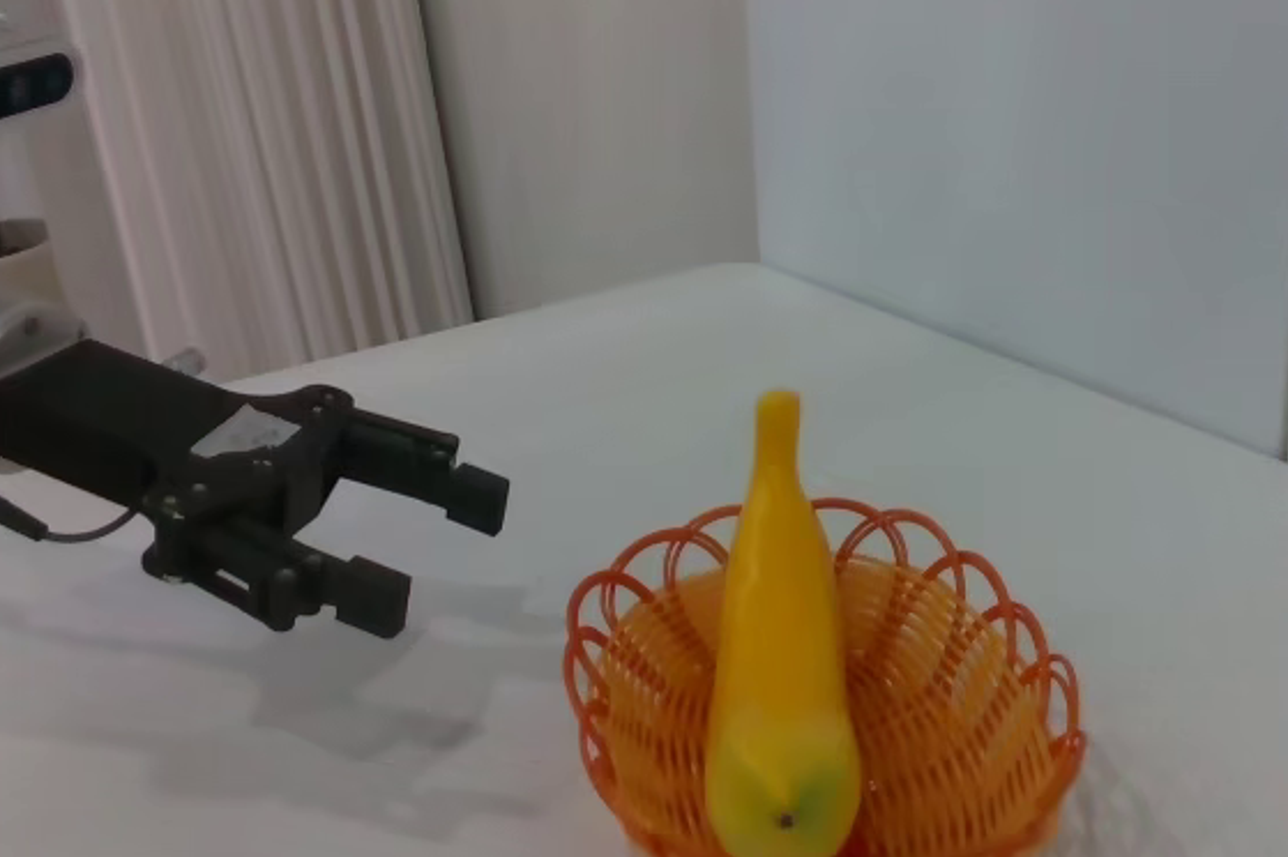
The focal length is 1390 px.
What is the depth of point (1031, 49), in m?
0.614
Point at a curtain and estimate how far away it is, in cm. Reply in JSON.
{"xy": [254, 109], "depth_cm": 171.7}
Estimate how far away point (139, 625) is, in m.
0.517
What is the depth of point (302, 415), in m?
0.413
